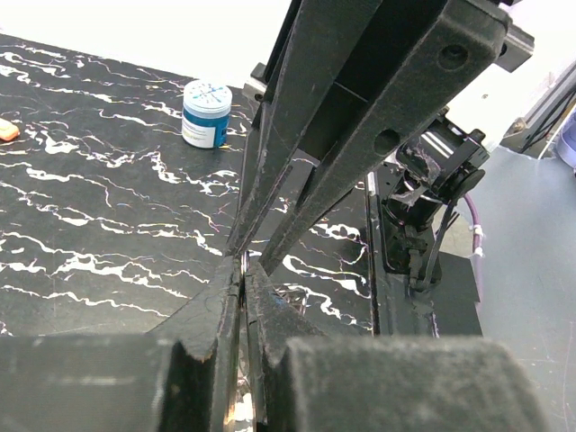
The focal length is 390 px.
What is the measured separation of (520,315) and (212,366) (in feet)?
1.706

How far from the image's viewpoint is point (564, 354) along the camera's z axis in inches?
17.98

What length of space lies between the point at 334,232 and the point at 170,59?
0.437 meters

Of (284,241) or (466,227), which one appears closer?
(284,241)

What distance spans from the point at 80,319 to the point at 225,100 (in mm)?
318

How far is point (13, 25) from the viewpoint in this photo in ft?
2.071

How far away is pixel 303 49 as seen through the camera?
12.3 cm

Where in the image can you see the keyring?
[246, 260]

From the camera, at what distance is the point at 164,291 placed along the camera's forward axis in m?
0.382

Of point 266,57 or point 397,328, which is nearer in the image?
point 397,328

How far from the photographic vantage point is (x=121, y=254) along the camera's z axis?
0.397 m

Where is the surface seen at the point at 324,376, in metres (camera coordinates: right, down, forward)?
(0.003, 0.013, 0.032)

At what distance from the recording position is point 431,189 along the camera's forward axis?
440 mm

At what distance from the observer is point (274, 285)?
42.0cm

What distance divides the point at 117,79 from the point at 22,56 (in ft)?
0.515

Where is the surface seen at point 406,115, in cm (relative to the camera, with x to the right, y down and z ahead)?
(3.8, -3.2, 13.0)

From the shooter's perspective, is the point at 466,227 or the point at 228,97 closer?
the point at 228,97

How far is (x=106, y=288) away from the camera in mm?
368

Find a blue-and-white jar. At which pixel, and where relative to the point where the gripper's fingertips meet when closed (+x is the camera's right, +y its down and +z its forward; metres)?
(206, 112), offset (-0.088, -0.152, 0.346)
